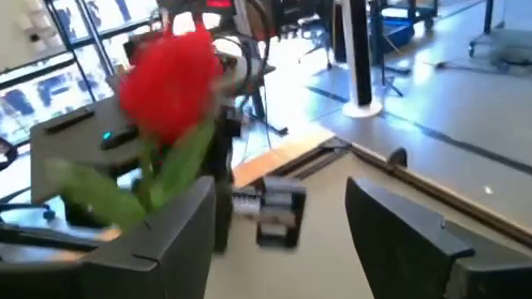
Q: Measure the sideways offset of the leaf near (x=92, y=191) from the jaws. In cm, please. Tell me briefly.
A: 12.8 centimeters to the left, approximately.
Q: Please estimate how far the leaf near (x=92, y=191) lies ahead of the gripper tips along its pointing axis. In cm, please. Tell me briefly.
A: 12.2 centimeters or so.
Q: Is moving up or moving down in the wrist cam view what aims the gripper at the leaf near (x=92, y=191)? Tell me briefly.
A: It's down.
